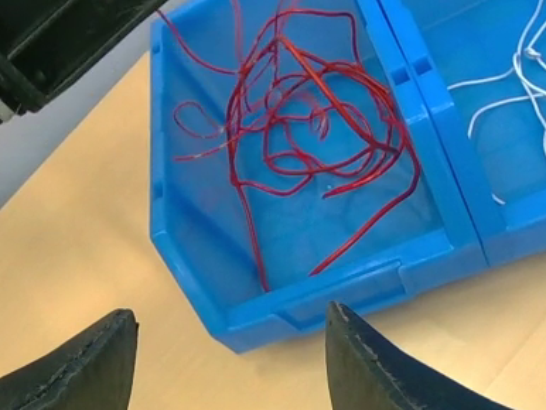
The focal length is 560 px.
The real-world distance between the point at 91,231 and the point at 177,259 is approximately 0.241 m.
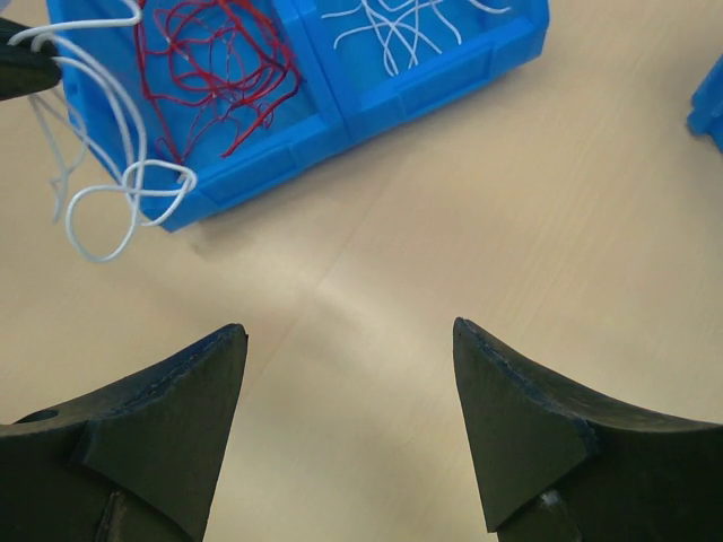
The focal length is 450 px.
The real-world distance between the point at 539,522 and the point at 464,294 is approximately 0.229 m.
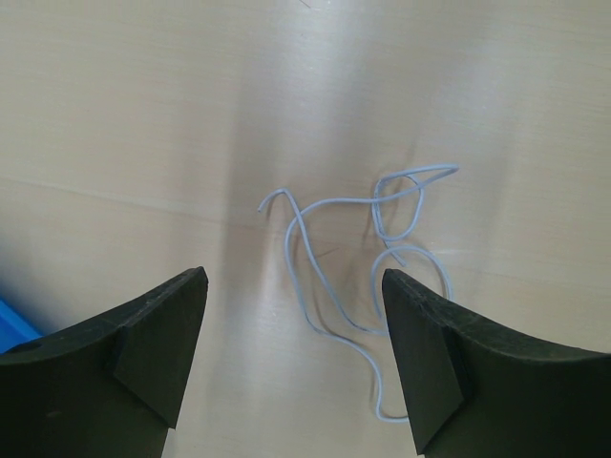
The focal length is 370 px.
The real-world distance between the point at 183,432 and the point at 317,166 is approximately 0.168 m.
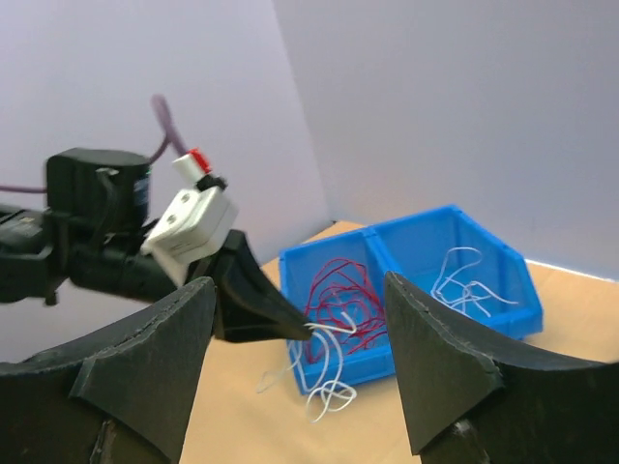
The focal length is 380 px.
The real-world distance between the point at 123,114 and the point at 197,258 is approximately 0.566 m.
